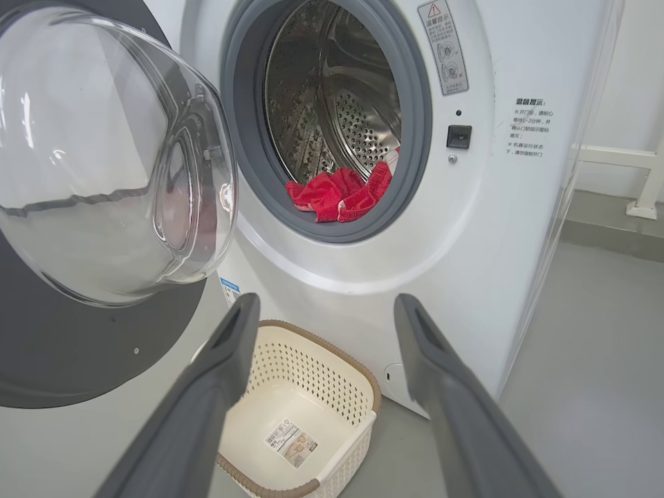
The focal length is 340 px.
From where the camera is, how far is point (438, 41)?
0.34 m

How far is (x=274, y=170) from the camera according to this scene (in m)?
0.62

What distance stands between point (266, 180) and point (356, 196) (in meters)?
0.16

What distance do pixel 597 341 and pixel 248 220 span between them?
771 mm

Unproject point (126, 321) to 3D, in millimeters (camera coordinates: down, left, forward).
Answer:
(79, 224, 353)

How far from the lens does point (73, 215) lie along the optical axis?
283mm

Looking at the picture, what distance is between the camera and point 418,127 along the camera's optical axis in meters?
0.38

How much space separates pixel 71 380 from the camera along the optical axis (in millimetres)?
293

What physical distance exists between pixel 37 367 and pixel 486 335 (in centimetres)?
46.4

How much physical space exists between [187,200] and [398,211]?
0.26 metres

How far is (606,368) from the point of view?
0.66 meters

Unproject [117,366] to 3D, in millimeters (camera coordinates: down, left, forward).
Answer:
(126, 230, 343)

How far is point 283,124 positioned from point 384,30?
0.31m

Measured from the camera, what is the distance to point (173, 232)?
37.2 cm

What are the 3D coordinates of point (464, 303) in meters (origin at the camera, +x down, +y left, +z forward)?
(0.067, -0.160, 0.416)

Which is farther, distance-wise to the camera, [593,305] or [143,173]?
[593,305]

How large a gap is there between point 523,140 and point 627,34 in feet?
3.33

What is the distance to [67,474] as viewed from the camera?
529 mm

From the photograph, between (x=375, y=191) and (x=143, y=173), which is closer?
(x=143, y=173)

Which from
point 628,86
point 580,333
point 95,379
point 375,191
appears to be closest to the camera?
point 95,379

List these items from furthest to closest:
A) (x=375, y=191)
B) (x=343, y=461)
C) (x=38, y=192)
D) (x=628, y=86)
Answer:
1. (x=628, y=86)
2. (x=375, y=191)
3. (x=343, y=461)
4. (x=38, y=192)

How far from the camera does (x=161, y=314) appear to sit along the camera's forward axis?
1.319ft
